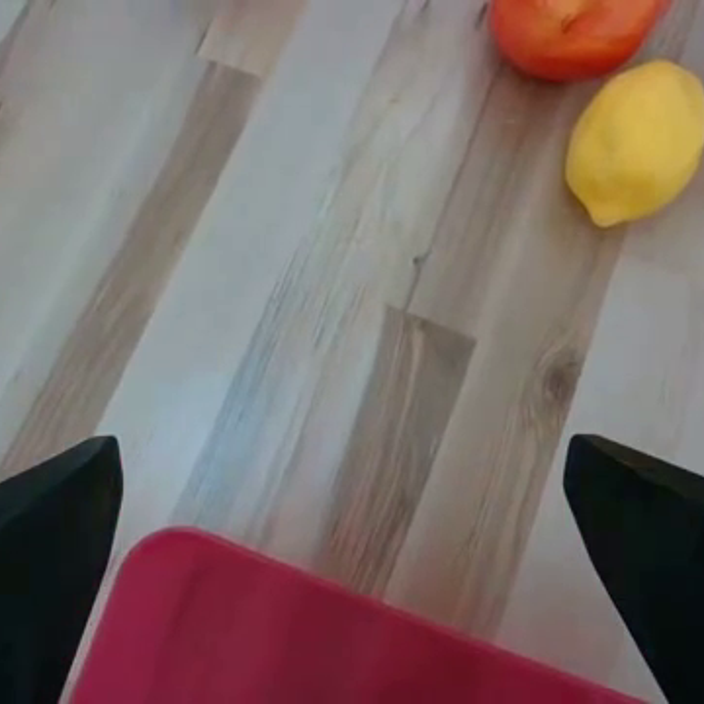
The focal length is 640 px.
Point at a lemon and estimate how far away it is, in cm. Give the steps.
Location: (642, 128)
Edges: (586, 208), (693, 75)
Apparent size = √((693 − 586)² + (208 − 75)²) = 171 px
Actual size ≈ 6.4 cm
Depth = focal length × actual size ÷ apparent size = 640 × 6.4 ÷ 171 = 24.0 cm
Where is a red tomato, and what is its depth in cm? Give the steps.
Location: (568, 40)
Edges: (495, 41), (644, 41)
Apparent size = 644 − 495 = 149 px
Actual size ≈ 5.9 cm
Depth = focal length × actual size ÷ apparent size = 640 × 5.9 ÷ 149 = 25.3 cm
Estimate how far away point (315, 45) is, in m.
0.304
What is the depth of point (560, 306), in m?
0.269
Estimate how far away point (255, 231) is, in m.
0.281
